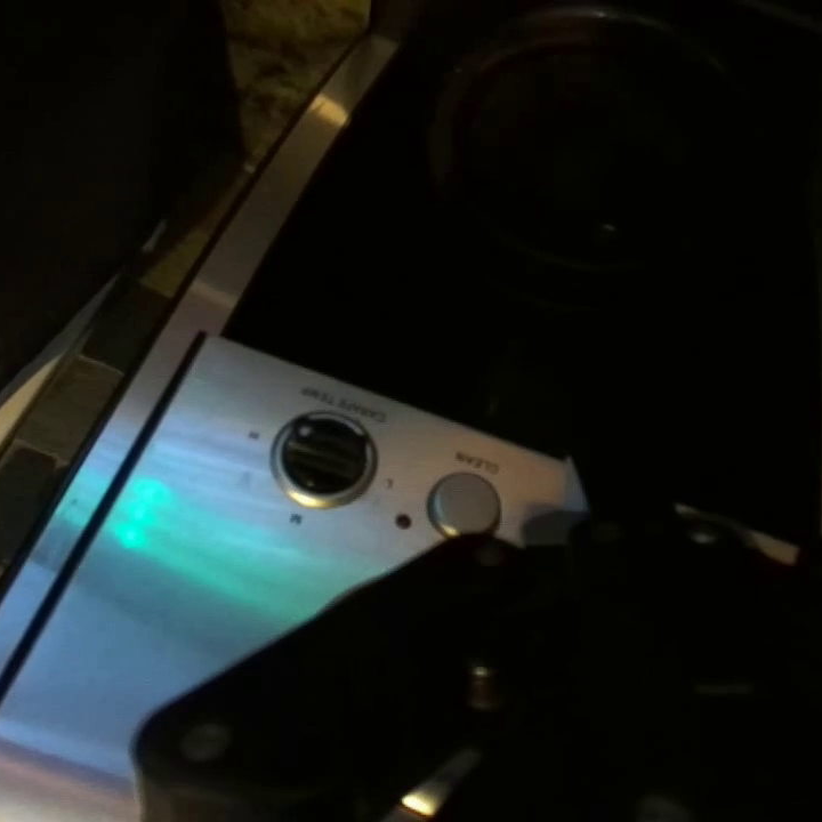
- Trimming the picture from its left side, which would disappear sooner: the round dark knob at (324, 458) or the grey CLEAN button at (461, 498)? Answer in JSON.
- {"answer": "the round dark knob"}
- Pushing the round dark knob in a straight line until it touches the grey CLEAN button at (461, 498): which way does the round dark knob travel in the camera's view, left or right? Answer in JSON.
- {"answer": "right"}
